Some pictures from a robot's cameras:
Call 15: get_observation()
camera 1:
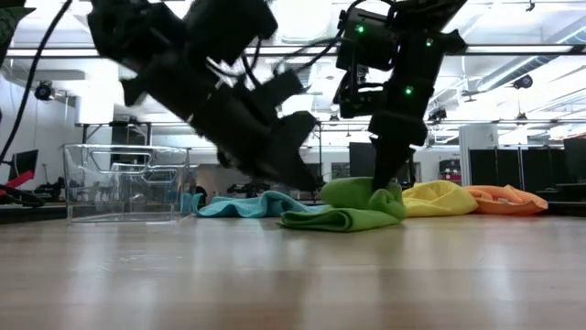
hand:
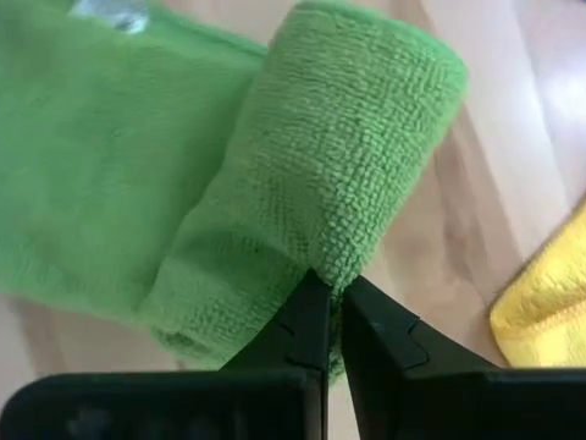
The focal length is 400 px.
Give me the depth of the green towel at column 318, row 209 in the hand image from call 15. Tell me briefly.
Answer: It's 9.6 centimeters away.
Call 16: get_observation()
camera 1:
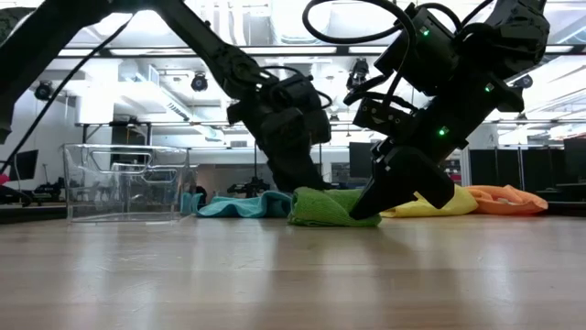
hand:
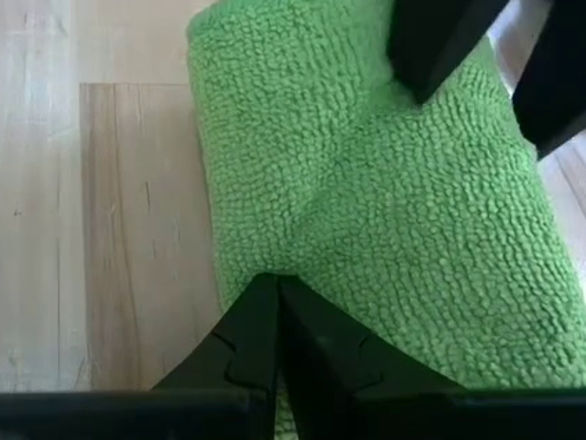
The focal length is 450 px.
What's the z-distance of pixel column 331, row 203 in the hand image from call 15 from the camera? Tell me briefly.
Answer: About 9.4 centimeters from the camera.
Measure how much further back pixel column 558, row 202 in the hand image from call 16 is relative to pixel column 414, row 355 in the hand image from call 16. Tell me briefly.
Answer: 6.3 centimeters farther.
